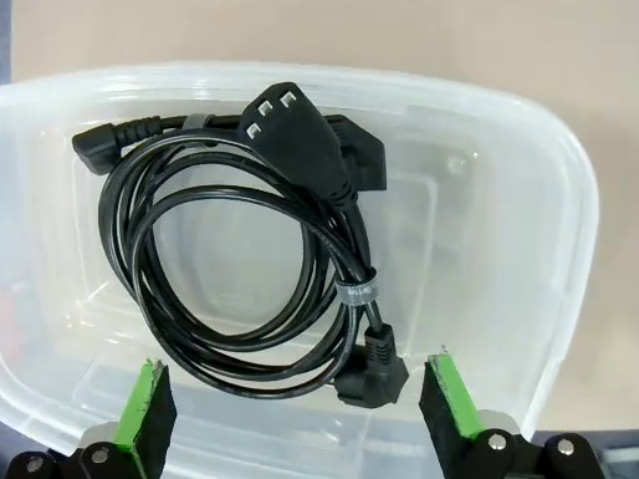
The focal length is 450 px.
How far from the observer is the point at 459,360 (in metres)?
0.284

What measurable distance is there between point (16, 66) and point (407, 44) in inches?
11.15

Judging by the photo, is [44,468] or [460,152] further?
[460,152]

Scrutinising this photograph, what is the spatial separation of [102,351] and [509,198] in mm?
297

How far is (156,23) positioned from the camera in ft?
0.813

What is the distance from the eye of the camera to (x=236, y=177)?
26.2 cm

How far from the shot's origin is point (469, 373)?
0.940 feet

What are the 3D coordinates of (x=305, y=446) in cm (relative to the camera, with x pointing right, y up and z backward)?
(-0.7, -12.0, -24.4)

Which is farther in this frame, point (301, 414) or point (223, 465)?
point (301, 414)

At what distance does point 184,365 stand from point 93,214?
0.405 feet

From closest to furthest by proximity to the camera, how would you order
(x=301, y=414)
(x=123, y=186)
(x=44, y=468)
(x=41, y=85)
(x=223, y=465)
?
(x=44, y=468), (x=41, y=85), (x=223, y=465), (x=123, y=186), (x=301, y=414)

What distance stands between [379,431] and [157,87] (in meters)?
0.231

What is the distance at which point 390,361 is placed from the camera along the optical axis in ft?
0.764

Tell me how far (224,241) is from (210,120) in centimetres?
8.4

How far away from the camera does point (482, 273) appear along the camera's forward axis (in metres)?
0.263

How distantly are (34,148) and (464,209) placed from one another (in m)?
0.285

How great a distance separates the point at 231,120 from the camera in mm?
225

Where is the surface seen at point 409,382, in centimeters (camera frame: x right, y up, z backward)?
(6.1, -9.5, -28.9)

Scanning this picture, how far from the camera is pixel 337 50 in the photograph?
23.7cm

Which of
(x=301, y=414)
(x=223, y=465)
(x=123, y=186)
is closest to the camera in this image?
(x=223, y=465)

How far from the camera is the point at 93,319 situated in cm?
31.4

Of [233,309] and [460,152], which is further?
[233,309]

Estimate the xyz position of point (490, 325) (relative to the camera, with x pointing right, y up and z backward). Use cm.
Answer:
(11.0, -5.4, -27.3)
